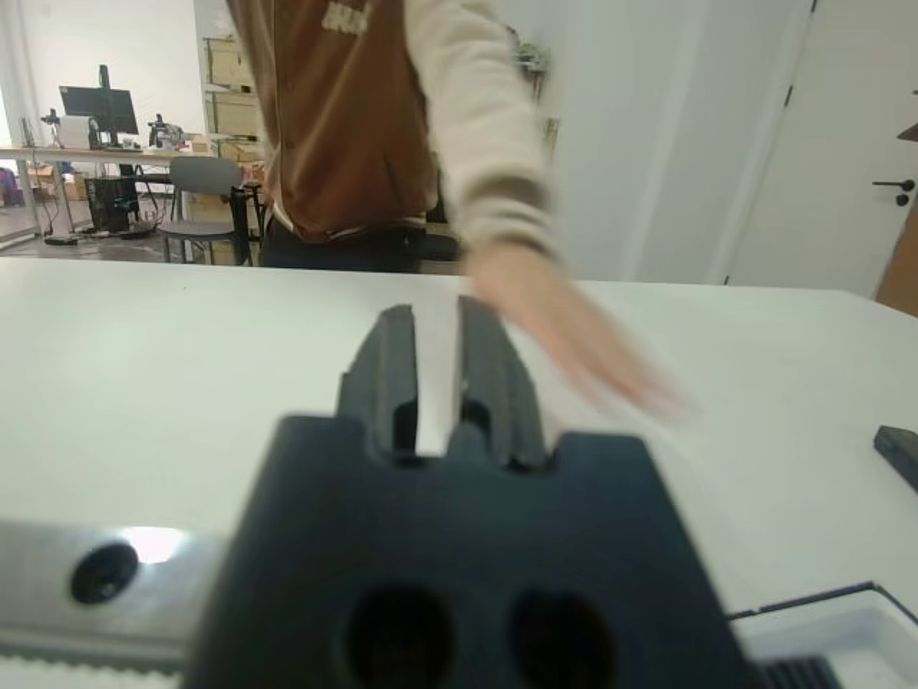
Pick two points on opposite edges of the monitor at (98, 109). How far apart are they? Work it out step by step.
True span ≈ 49.1 cm
Endpoints: (65, 107), (133, 112)
Span in pixels = √((133 - 65)² + (112 - 107)²) = 68 px
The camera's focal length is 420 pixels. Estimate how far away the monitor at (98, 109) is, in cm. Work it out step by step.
Distance from the camera = focal length × true span / span in pixels = 420 × 49.1 / 68 = 303.3 cm
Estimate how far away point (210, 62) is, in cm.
247.3
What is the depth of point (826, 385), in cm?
41.7
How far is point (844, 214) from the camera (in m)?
2.00
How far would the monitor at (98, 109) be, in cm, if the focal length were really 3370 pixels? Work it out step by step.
Distance from the camera = focal length × true span / span in pixels = 3370 × 49.1 / 68 = 2433.3 cm
